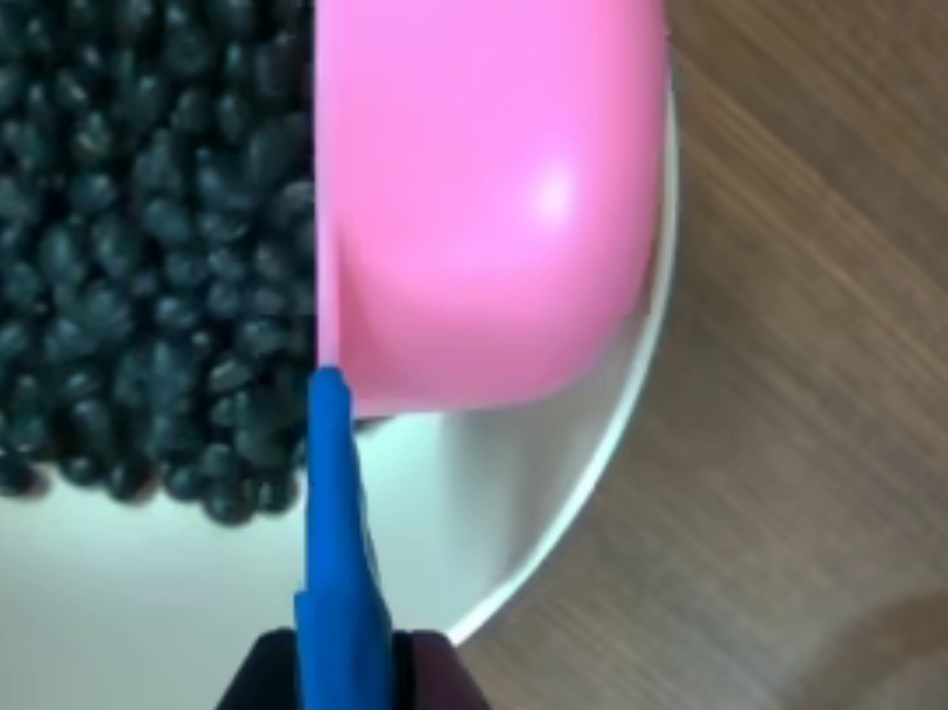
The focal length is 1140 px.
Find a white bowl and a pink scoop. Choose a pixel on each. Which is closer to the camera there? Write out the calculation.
White bowl: pixel (8, 638), depth ≈ 18.6 cm
Pink scoop: pixel (491, 15), depth ≈ 11.7 cm
Depths: 11.7 < 18.6
Closer: pink scoop
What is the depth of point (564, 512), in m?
0.161
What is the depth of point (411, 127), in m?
0.116
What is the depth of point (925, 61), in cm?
26.2
